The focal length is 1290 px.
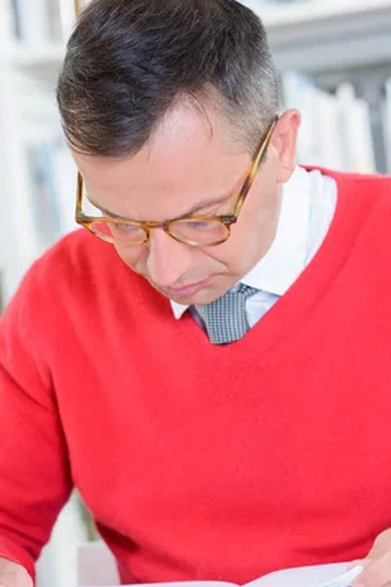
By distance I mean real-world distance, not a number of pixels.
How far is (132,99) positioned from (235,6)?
0.16 m

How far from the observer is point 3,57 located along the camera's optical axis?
8.29 ft

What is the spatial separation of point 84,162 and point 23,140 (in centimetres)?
148

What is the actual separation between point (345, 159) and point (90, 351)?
3.79ft

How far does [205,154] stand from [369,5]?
138 centimetres

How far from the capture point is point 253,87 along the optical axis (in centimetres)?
114

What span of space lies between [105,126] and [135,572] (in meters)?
0.55

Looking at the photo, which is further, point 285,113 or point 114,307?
point 114,307

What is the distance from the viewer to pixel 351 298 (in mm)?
1317

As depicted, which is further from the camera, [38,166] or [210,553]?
[38,166]

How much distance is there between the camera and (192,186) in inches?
43.3

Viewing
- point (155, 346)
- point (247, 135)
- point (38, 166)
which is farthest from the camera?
point (38, 166)

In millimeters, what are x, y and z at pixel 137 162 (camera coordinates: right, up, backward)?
(-49, 110, -1092)

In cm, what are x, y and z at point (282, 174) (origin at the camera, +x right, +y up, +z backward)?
(8, 11, -122)

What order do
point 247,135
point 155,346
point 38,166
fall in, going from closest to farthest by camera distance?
1. point 247,135
2. point 155,346
3. point 38,166

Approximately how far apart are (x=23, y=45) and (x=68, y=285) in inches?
47.8

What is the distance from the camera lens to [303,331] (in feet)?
4.31

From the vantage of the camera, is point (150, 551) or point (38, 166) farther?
point (38, 166)

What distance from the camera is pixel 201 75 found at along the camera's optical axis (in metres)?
1.10

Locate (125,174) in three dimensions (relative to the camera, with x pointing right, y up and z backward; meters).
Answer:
(-0.06, 0.10, -1.10)

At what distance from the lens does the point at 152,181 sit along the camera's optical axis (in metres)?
1.10

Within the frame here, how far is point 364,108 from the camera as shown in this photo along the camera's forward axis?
2450 mm

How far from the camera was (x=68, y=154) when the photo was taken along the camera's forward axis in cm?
254
